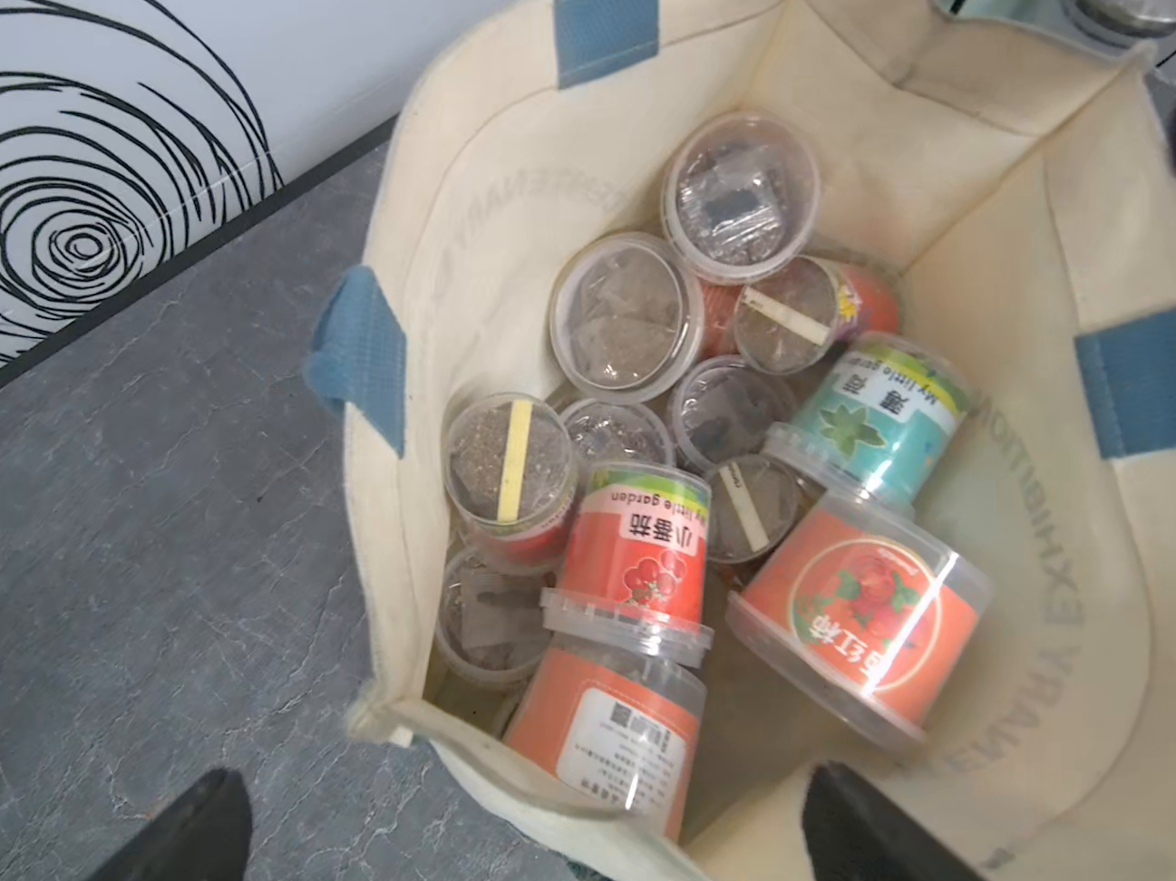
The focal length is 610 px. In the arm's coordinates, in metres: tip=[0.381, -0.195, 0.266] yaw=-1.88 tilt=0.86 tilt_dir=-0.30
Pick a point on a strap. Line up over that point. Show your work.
Strap: pixel (1174, 371)
Going straight down, the gripper lands at: (528, 779)
Gap right in the image ≈ 0.188 m
Gap up in the image ≈ 0.096 m
Image right, in the arm's axes = (cos(yaw), sin(yaw)) = (cos(-1.88), sin(-1.88)) = (-0.304, -0.953)
Image up, in the arm's axes = (-sin(yaw), cos(yaw)) = (0.953, -0.304)
Move = gap right × image right + gap up × image up = 0.188 × (-0.304, -0.953) + 0.096 × (0.953, -0.304) = (0.034, -0.208) m
Target = tip + move = (0.381, -0.195) + (0.034, -0.208) = (0.415, -0.403) m
Length of the move = √(0.034² + (-0.208)²) = 0.211 m
Already lined up (within 0.02 m)? 0.211 ≥ 0.02, so no
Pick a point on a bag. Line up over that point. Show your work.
Bag: pixel (1102, 768)
Going straight down, the gripper lands at: (528, 779)
Gap right in the image ≈ 0.168 m
Gap up in the image ≈ -0.004 m
Image right, in the arm's axes = (cos(yaw), sin(yaw)) = (cos(-1.88), sin(-1.88)) = (-0.304, -0.953)
Image up, in the arm's axes = (-sin(yaw), cos(yaw)) = (0.953, -0.304)
Move = gap right × image right + gap up × image up = 0.168 × (-0.304, -0.953) + (-0.004) × (0.953, -0.304) = (-0.055, -0.159) m
Target = tip + move = (0.381, -0.195) + (-0.055, -0.159) = (0.326, -0.354) m
Length of the move = √((-0.055)² + (-0.159)²) = 0.168 m
Already lined up (within 0.02 m)? 0.168 ≥ 0.02, so no
